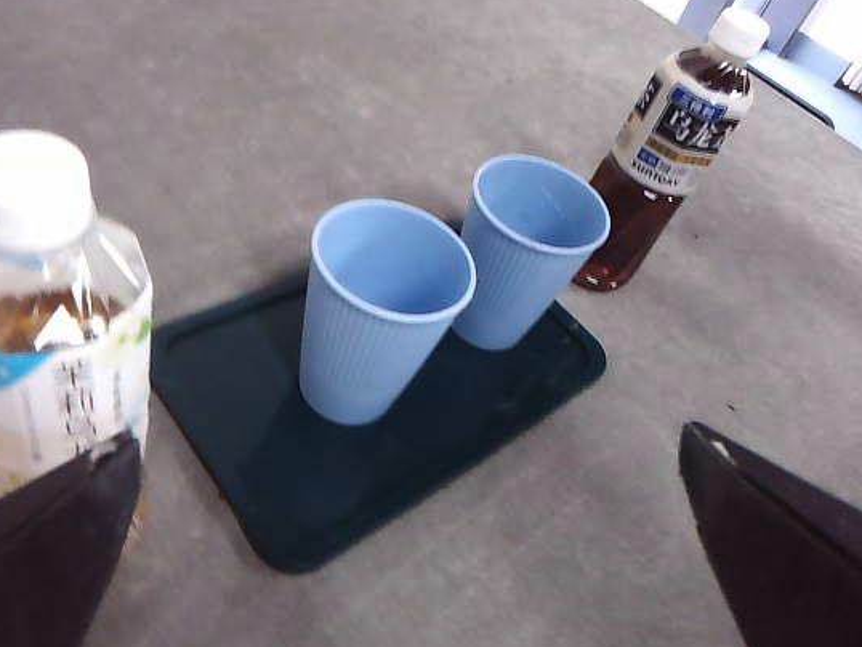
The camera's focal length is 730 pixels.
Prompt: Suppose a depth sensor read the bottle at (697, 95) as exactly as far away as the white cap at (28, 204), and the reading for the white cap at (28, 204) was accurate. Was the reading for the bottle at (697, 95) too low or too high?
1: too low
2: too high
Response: 1

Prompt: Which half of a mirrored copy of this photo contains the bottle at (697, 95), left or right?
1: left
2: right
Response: 1

